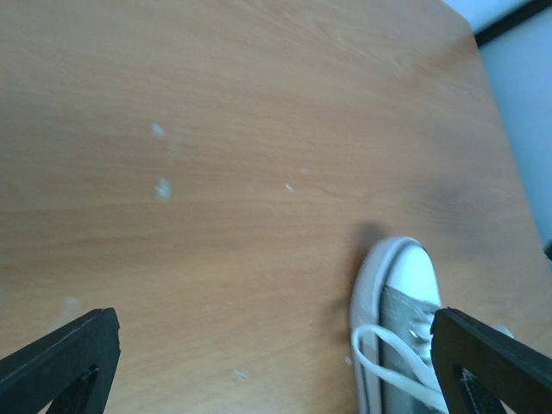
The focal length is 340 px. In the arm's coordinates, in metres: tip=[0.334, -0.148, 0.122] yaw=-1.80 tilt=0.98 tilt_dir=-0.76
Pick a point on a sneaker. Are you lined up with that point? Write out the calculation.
Sneaker: at (395, 304)
Spot straight below the gripper: (150, 332)
Gap right in the image: about 0.165 m
Gap up in the image: about 0.021 m
Image right, in the arm's axes = (cos(yaw), sin(yaw)) = (cos(-1.80), sin(-1.80)) = (-0.227, -0.974)
Image up, in the arm's axes = (-sin(yaw), cos(yaw)) = (0.974, -0.227)
Move = gap right * image right + gap up * image up = 0.165 * (-0.227, -0.974) + 0.021 * (0.974, -0.227) = (-0.017, -0.165) m
New position = tip + move = (0.334, -0.148) + (-0.017, -0.165) = (0.317, -0.313) m
Length of the move = sqrt((-0.017)^2 + (-0.165)^2) = 0.166 m
Lined up (within 0.02 m)? 0.166 >= 0.02, so no
